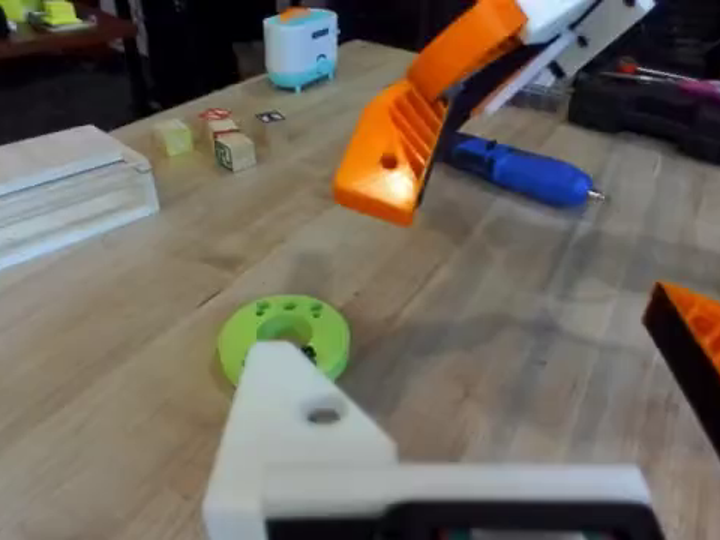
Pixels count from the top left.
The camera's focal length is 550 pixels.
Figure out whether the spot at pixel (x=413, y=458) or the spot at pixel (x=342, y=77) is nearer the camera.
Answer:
the spot at pixel (x=413, y=458)
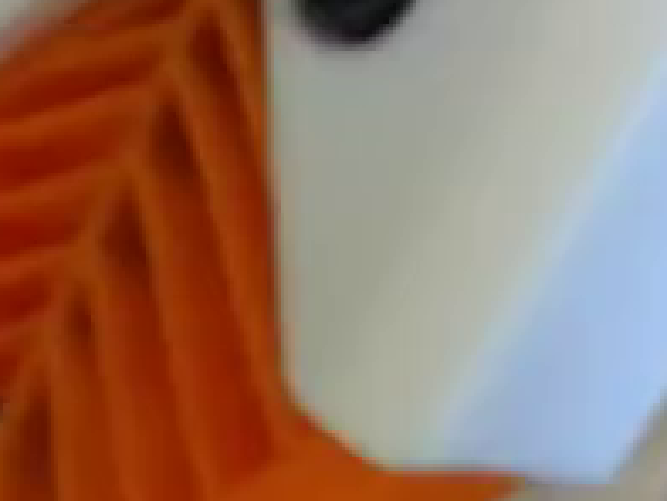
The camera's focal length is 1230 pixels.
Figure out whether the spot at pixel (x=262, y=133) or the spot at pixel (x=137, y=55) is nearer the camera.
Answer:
the spot at pixel (x=262, y=133)
